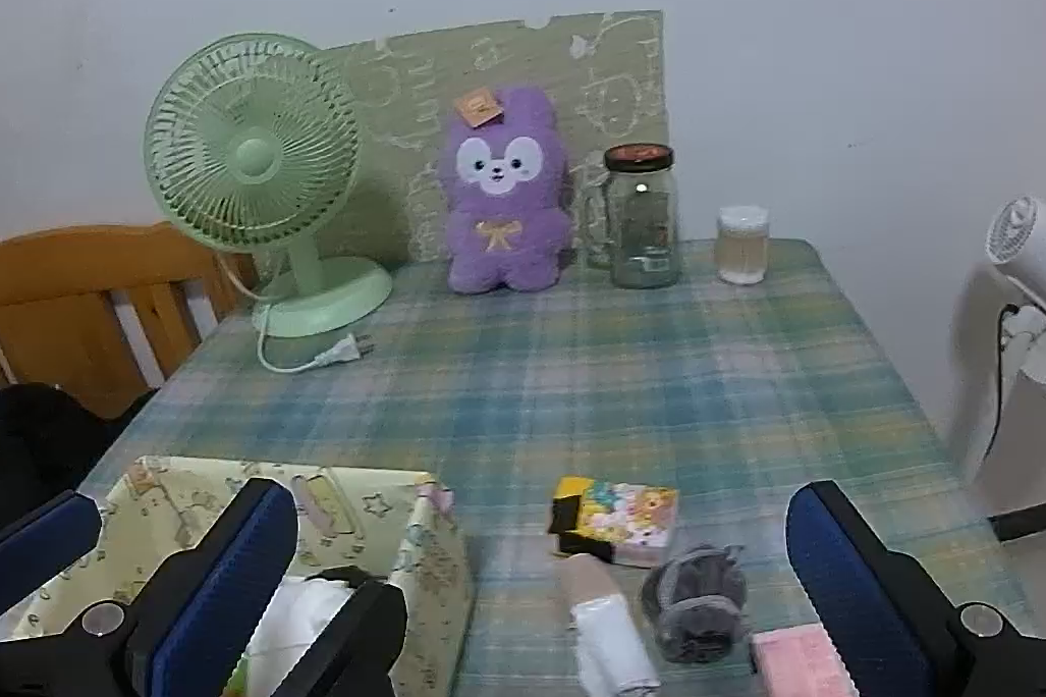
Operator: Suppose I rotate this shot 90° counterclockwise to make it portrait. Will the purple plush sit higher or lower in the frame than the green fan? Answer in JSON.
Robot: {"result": "higher"}
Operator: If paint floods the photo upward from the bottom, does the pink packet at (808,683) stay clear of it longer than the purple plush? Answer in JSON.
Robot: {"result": "no"}
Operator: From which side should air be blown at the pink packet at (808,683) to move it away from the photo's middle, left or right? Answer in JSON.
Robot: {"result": "left"}
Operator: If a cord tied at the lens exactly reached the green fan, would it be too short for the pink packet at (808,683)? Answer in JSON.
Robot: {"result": "no"}
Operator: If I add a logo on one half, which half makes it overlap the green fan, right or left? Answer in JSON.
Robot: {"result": "left"}
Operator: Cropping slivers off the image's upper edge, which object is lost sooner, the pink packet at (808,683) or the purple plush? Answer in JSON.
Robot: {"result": "the purple plush"}
